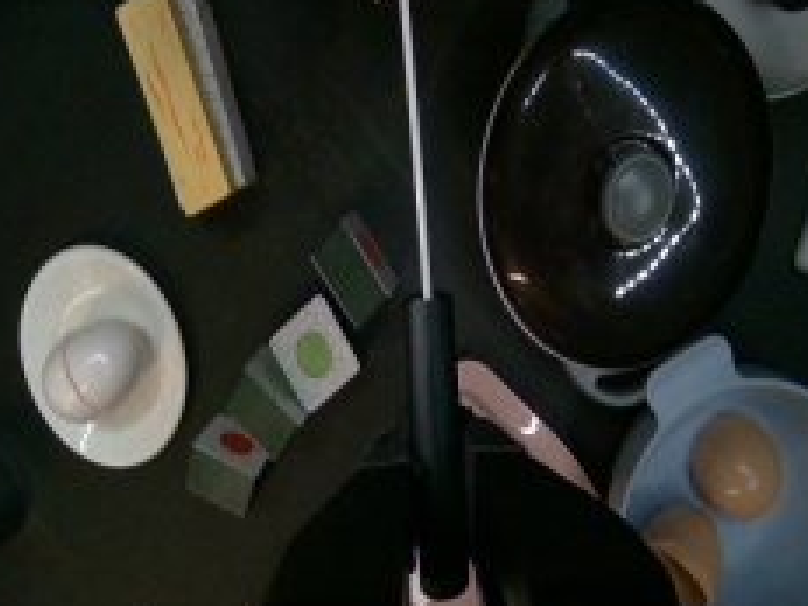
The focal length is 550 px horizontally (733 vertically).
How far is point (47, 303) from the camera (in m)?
0.316
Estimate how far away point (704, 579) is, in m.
0.274
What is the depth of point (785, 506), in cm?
29.1
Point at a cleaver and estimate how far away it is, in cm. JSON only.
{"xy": [428, 352], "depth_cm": 11.3}
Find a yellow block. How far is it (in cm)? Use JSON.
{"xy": [180, 89], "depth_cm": 25.7}
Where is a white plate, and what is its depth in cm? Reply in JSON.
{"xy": [33, 299], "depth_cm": 31.6}
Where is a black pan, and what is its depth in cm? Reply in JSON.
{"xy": [627, 159], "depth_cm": 20.1}
